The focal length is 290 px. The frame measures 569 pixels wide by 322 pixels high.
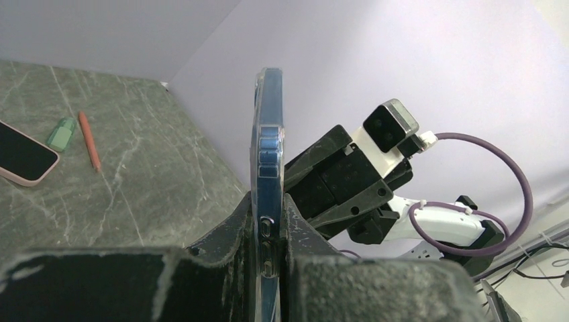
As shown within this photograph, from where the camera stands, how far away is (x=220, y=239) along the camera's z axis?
0.09 meters

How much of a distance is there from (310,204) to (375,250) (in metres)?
0.66

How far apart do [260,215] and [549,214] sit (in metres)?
0.96

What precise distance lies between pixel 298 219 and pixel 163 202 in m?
0.53

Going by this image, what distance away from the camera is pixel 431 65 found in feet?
2.47

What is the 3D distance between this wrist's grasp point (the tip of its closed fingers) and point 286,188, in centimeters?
11.8

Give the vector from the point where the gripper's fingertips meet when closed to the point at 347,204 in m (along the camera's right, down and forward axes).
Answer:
(0.065, 0.022, 0.119)

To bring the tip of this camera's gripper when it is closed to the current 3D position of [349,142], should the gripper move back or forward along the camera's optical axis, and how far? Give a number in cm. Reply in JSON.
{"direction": "forward", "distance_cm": 14.3}

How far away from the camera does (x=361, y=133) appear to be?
31.1 cm

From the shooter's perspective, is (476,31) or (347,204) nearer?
(347,204)

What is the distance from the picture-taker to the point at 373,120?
0.973 feet

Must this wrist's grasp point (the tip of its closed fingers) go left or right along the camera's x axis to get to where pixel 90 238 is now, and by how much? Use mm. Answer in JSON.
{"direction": "left", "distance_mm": 271}

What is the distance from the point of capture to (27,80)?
50.3 cm

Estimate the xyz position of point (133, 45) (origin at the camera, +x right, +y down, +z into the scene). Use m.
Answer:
(-0.361, -0.281, 0.690)

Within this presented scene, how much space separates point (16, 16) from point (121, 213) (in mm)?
355

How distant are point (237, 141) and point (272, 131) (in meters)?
0.83

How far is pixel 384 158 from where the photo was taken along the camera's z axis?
0.30 meters

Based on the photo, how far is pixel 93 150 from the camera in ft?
1.66

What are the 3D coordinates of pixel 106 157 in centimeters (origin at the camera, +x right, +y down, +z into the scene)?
(-32.8, -1.0, 53.1)

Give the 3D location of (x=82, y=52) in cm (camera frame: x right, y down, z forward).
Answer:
(-42.2, -23.1, 60.1)

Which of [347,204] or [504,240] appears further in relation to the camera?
[504,240]

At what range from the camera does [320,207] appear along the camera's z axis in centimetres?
29.6

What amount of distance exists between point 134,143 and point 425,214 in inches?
22.73

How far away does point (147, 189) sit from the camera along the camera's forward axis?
55.9 centimetres

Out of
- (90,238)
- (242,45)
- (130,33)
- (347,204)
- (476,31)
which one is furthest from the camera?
(242,45)

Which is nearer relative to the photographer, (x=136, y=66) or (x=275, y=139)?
(x=275, y=139)

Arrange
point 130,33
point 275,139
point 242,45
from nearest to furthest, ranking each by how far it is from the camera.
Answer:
point 275,139 < point 130,33 < point 242,45
